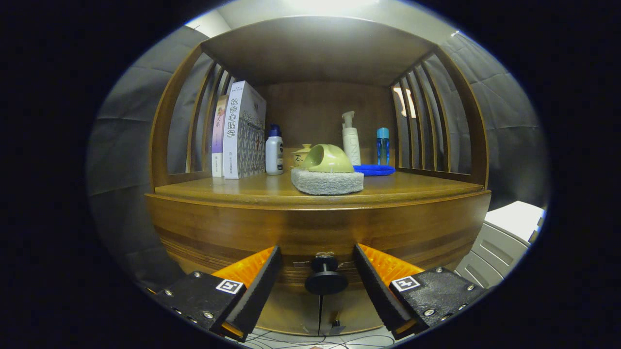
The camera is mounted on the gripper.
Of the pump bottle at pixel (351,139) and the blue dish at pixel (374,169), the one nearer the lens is the blue dish.
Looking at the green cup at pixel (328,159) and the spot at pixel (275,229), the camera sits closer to the spot at pixel (275,229).
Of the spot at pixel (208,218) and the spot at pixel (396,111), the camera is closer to the spot at pixel (208,218).
